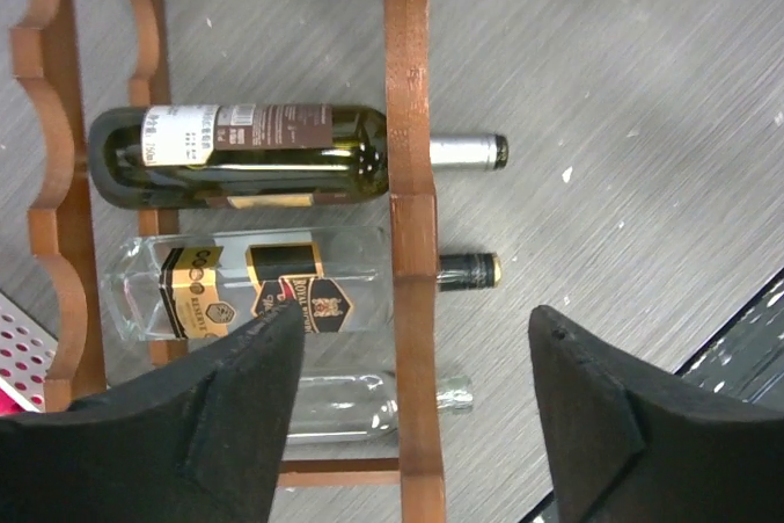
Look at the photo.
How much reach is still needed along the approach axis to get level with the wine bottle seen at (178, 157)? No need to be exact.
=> 18 cm
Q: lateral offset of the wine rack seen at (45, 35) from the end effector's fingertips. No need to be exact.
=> Left: 20 cm
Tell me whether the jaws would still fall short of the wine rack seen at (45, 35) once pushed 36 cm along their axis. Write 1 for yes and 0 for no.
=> 0
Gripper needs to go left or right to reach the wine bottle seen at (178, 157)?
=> Left
